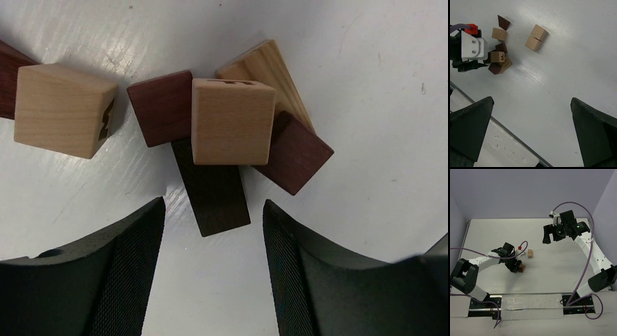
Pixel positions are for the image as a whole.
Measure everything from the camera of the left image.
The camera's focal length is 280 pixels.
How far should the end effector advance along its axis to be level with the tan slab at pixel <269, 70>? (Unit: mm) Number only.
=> 32
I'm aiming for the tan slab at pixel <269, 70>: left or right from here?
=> right
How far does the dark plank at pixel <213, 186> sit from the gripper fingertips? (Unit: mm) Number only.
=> 11
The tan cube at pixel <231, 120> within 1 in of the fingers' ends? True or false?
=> False
